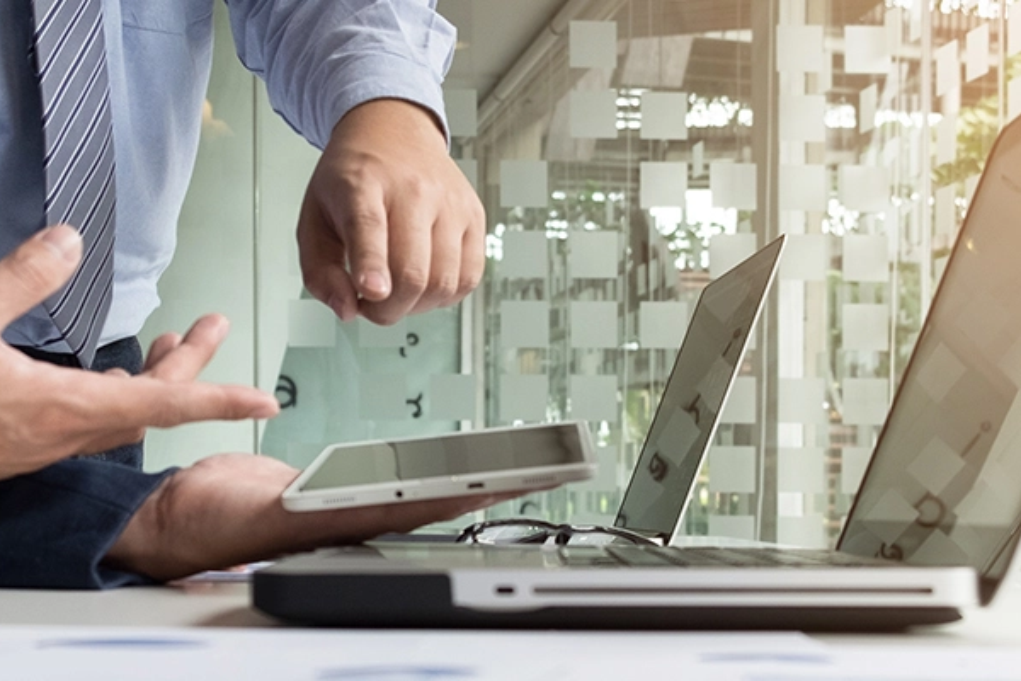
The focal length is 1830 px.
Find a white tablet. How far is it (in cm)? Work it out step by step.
Location: (441, 467)
Opposite edges: (283, 491), (589, 448)
Span in the image = √((589 - 283)² + (491 - 448)²) = 309 px
Physical span ≈ 12.0 cm
Depth = focal length · physical span / span in the image = 1830 · 12.0 / 309 = 71.1 cm
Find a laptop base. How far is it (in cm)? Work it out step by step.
Location: (439, 606)
Opposite edges: (250, 600), (950, 622)
Span in the image = √((950 - 250)² + (622 - 600)²) = 700 px
Physical span ≈ 21.4 cm
Depth = focal length · physical span / span in the image = 1830 · 21.4 / 700 = 55.9 cm
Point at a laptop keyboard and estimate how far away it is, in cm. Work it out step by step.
Location: (710, 555)
Opposite edges: (562, 555), (885, 562)
Span in the image = √((885 - 562)² + (562 - 555)²) = 323 px
Physical span ≈ 12.2 cm
Depth = focal length · physical span / span in the image = 1830 · 12.2 / 323 = 69.1 cm
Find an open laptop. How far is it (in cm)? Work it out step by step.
Location: (686, 402)
Opposite edges: (448, 542), (785, 244)
Span in the image = √((785 - 448)² + (542 - 244)²) = 450 px
Physical span ≈ 29.8 cm
Depth = focal length · physical span / span in the image = 1830 · 29.8 / 450 = 121.2 cm
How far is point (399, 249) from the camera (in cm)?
87.2
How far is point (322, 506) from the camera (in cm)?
73.5
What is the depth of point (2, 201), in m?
1.089
